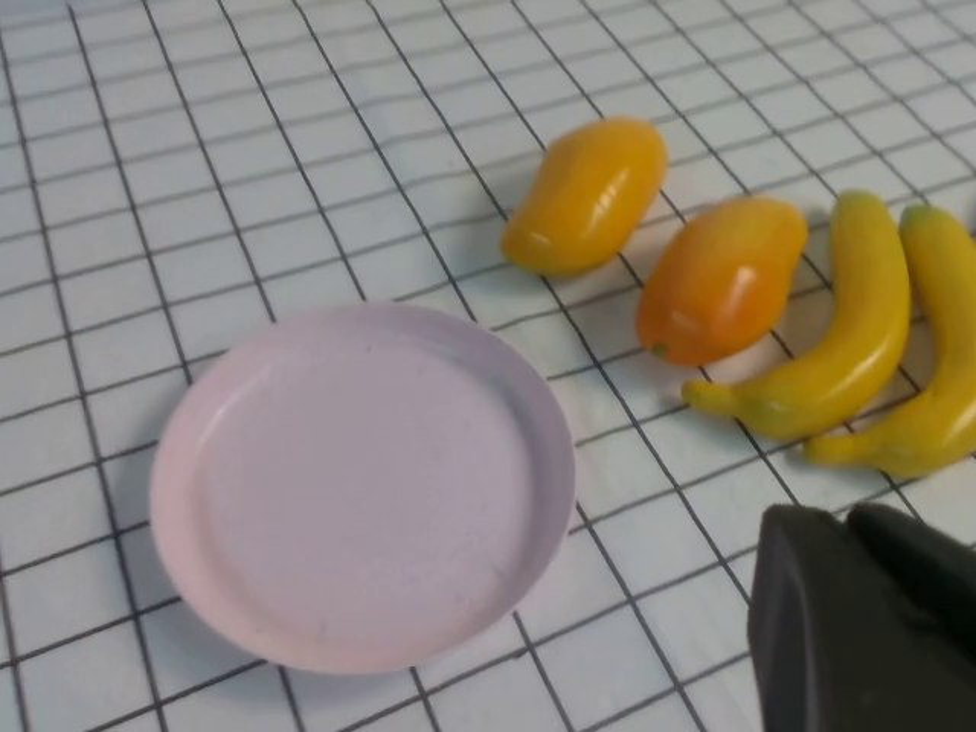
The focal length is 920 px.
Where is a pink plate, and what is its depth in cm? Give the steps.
Location: (363, 496)
Edge pixels: (173, 581), (551, 392)
Size in pixels = √((551 − 173)² + (581 − 392)²) = 423 px
Physical size ≈ 18.2 cm
Depth = focal length × physical size ÷ size in pixels = 920 × 18.2 ÷ 423 = 39.6 cm
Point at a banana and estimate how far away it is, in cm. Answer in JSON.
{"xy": [809, 395], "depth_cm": 41.3}
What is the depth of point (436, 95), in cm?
56.5
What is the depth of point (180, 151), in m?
0.534
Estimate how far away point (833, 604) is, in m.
0.085
